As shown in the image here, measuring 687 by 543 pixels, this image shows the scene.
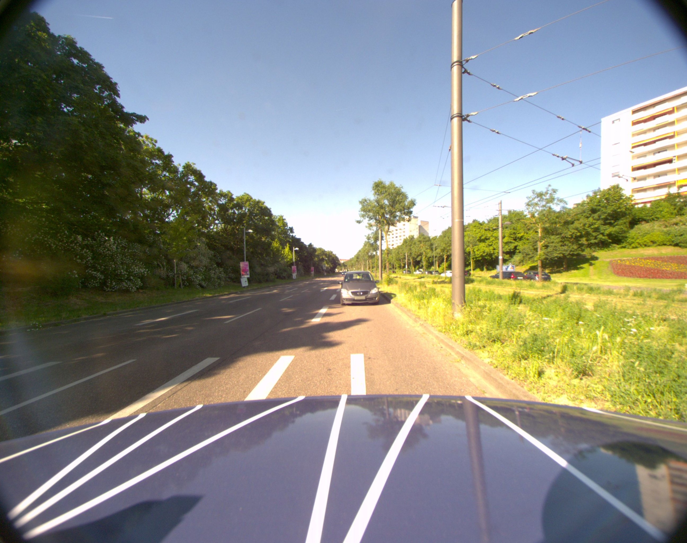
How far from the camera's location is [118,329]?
26.5 feet

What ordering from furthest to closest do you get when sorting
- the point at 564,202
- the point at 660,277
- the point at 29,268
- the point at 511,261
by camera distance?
the point at 511,261 → the point at 660,277 → the point at 564,202 → the point at 29,268

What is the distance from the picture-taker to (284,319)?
8934mm

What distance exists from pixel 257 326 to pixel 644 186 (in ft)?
303

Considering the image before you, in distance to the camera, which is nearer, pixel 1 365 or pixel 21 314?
pixel 1 365

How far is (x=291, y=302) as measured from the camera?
45.2 ft

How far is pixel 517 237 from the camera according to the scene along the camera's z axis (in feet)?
153

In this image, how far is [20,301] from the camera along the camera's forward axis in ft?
34.1

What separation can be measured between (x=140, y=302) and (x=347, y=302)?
12.6 meters

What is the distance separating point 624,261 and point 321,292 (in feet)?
134

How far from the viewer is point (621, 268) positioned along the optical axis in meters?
30.2

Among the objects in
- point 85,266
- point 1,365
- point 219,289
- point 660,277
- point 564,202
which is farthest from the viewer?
point 660,277

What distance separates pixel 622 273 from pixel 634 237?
10.4 m

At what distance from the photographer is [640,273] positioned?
27737mm

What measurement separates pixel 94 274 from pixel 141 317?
20.6ft

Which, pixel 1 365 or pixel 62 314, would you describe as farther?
pixel 62 314

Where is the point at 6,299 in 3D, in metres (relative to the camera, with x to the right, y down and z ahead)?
(-14.18, 1.06, 10.12)

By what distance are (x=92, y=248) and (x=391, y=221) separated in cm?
1921

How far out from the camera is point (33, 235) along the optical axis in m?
11.9

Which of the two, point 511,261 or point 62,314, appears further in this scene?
point 511,261

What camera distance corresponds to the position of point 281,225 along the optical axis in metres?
53.8

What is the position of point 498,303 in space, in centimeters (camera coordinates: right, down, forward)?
(634, 119, 996)

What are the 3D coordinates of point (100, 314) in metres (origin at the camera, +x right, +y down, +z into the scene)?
(-10.40, 1.70, 10.28)
